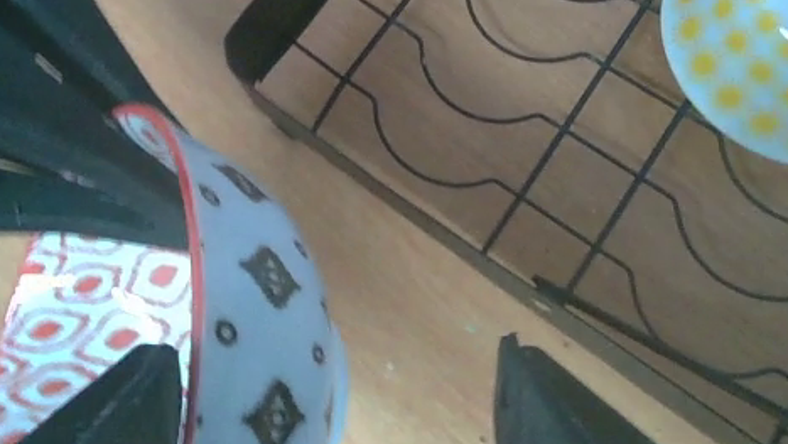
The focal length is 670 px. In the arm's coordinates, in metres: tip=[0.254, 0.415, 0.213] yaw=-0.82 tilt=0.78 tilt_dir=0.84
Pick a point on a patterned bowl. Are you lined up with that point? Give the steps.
Patterned bowl: pixel (237, 303)
Going straight down, the gripper lands at: (354, 379)
Offset right in the image: about -0.015 m
Offset up in the image: about 0.011 m
Image right, in the arm's axes = (cos(yaw), sin(yaw)) = (cos(-0.82), sin(-0.82)) = (0.682, -0.731)
Image up, in the arm's axes = (-sin(yaw), cos(yaw)) = (0.731, 0.682)
Move = offset right * image right + offset up * image up = -0.015 * (0.682, -0.731) + 0.011 * (0.731, 0.682) = (-0.002, 0.018) m
Goal = tip + move = (0.254, 0.415) + (-0.002, 0.018) = (0.252, 0.433) m
Distance to move = sqrt((-0.002)^2 + 0.018^2) = 0.018 m
Lined up (within 0.02 m)? 0.018 < 0.02, so yes
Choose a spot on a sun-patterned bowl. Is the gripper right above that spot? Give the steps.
Sun-patterned bowl: pixel (770, 16)
Going straight down, the gripper lands at: (354, 379)
Offset right in the image: about 0.147 m
Offset up in the image: about 0.125 m
Image right, in the arm's axes = (cos(yaw), sin(yaw)) = (cos(-0.82), sin(-0.82)) = (0.682, -0.731)
Image up, in the arm's axes = (-sin(yaw), cos(yaw)) = (0.731, 0.682)
Move = offset right * image right + offset up * image up = 0.147 * (0.682, -0.731) + 0.125 * (0.731, 0.682) = (0.192, -0.022) m
Goal = tip + move = (0.254, 0.415) + (0.192, -0.022) = (0.446, 0.393) m
Distance to move = sqrt(0.192^2 + (-0.022)^2) = 0.193 m
Lined up (within 0.02 m)? 0.193 >= 0.02, so no
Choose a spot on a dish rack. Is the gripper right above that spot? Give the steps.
Dish rack: pixel (454, 37)
Going straight down, the gripper lands at: (354, 379)
Offset right in the image: about 0.038 m
Offset up in the image: about 0.155 m
Image right, in the arm's axes = (cos(yaw), sin(yaw)) = (cos(-0.82), sin(-0.82)) = (0.682, -0.731)
Image up, in the arm's axes = (-sin(yaw), cos(yaw)) = (0.731, 0.682)
Move = offset right * image right + offset up * image up = 0.038 * (0.682, -0.731) + 0.155 * (0.731, 0.682) = (0.139, 0.078) m
Goal = tip + move = (0.254, 0.415) + (0.139, 0.078) = (0.393, 0.493) m
Distance to move = sqrt(0.139^2 + 0.078^2) = 0.159 m
Lined up (within 0.02 m)? 0.159 >= 0.02, so no
